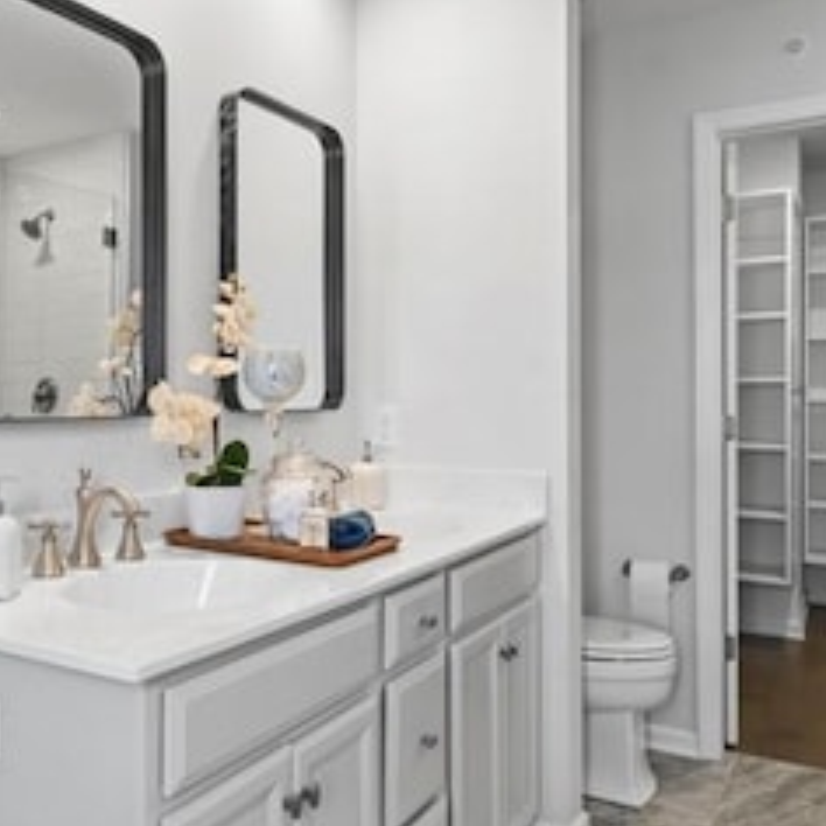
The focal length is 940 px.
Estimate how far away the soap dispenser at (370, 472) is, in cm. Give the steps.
Edge pixels: (373, 440), (373, 513)
Actual size ≈ 18.3 cm
Apparent size = 513 - 440 = 73 px
Depth = focal length × actual size / apparent size = 940 × 18.3 / 73 = 235.6 cm
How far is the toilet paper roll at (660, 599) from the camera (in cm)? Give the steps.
Edge pixels: (655, 558), (655, 628)
Actual size ≈ 22.7 cm
Apparent size = 628 - 558 = 70 px
Depth = focal length × actual size / apparent size = 940 × 22.7 / 70 = 304.8 cm
